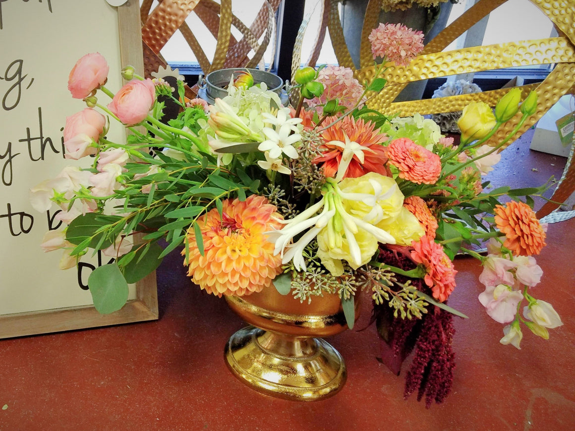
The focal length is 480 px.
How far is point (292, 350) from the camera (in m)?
0.536
